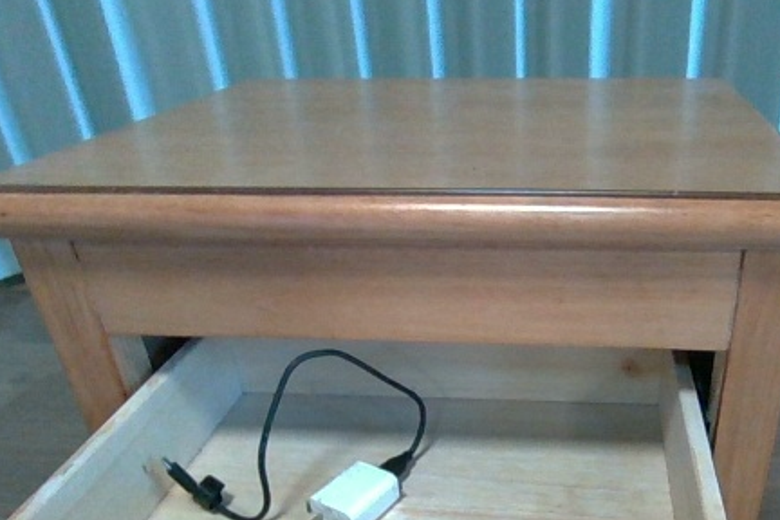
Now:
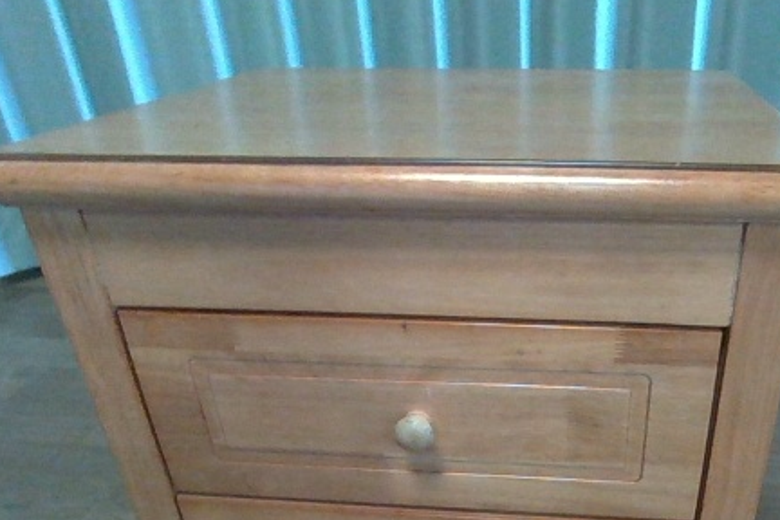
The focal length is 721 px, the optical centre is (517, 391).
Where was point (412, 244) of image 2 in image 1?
[409, 272]
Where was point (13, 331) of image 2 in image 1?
[9, 337]
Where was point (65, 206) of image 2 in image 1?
[56, 238]
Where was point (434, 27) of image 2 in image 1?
[428, 29]
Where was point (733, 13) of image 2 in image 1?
[729, 12]
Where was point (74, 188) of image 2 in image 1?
[69, 219]
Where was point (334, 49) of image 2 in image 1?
[328, 51]
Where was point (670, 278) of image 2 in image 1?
[667, 304]
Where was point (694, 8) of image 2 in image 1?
[689, 7]
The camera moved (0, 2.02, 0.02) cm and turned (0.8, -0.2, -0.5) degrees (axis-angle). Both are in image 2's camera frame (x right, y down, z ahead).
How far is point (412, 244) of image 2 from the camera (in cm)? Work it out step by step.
In image 1: (409, 272)
Lens distortion: small
Without the rotation = (409, 272) rotated by (-0.8, 0.2, 0.5) degrees = (413, 281)
Parallax in y = 281 - 244 = 37 px
Pixels from centre = 281 - 391 = -110 px
Depth = (focal length × move down - pixels from centre × move ahead) / parallax = (721 × 2.02 - (-110) × 0.02) / 37 = (1456.42 - (-2.2)) / 37 = 1458.62 / 37 = 39.4 cm
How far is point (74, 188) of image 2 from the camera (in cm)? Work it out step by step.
In image 1: (69, 219)
Lens distortion: small
Without the rotation = (69, 219) rotated by (-0.8, 0.2, 0.5) degrees = (75, 226)
Parallax in y = 226 - 188 = 38 px
Pixels from centre = 226 - 391 = -165 px
Depth = (focal length × move down - pixels from centre × move ahead) / parallax = (721 × 2.02 - (-165) × 0.02) / 38 = (1456.42 - (-3.3)) / 38 = 1459.72 / 38 = 38.4 cm
